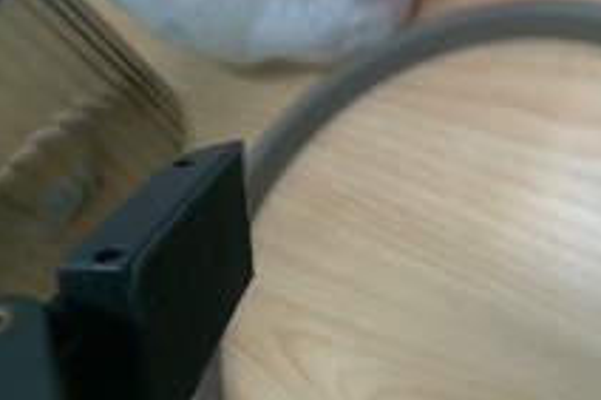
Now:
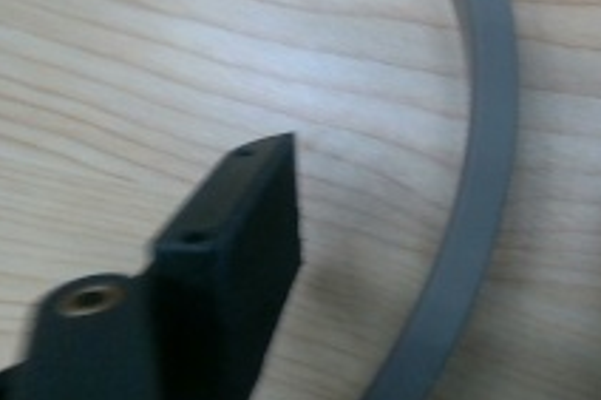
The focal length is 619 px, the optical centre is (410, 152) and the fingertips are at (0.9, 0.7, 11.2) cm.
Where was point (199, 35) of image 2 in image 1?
[576, 213]
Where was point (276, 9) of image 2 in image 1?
out of view
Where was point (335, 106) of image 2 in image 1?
out of view
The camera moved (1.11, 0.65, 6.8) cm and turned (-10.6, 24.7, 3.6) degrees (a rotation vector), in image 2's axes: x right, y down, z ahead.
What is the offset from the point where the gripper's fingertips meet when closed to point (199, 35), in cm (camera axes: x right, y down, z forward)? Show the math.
In image 1: (576, 213)
Lens distortion: small
Corrected for the turn = (576, 213) rotated by (10.6, -24.7, -3.6) degrees = (304, 94)
Parallax in x = 304 - 199 = 105 px
Pixels from centre = 304 - 410 = -106 px
Depth = (focal length * move right - pixels from centre * move ahead) / parallax = (619 * 1.11 - (-106) * 6.8) / 105 = (687.09 - (-720.8)) / 105 = 1407.89 / 105 = 13.4 cm
Right of the camera = (x - centre x) * depth / focal length = (199 - 410) * 13.4 / 619 = -4.6 cm
Down from the camera = (y - centre y) * depth / focal length = (35 - 152) * 13.4 / 619 = -2.5 cm
Offset = (right, down, depth) - fingertips = (-4.6, -2.5, 13.4) - (0.9, 0.7, 11.2) = (-5.5, -3.2, 2.2) cm
Is that point where the fingertips would close? no
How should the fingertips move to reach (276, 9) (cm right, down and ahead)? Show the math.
In image 1: out of view, so can't triangulate
Estimated depth: about 13.6 cm
Right of the camera = (x - centre x) * depth / focal length = (276 - 410) * 13.6 / 619 = -2.9 cm
Down from the camera = (y - centre y) * depth / focal length = (9 - 152) * 13.6 / 619 = -3.1 cm
Offset = (right, down, depth) - fingertips = (-2.9, -3.1, 13.6) - (0.9, 0.7, 11.2) = (-3.8, -3.8, 2.4) cm
Is that point where the fingertips would close? no
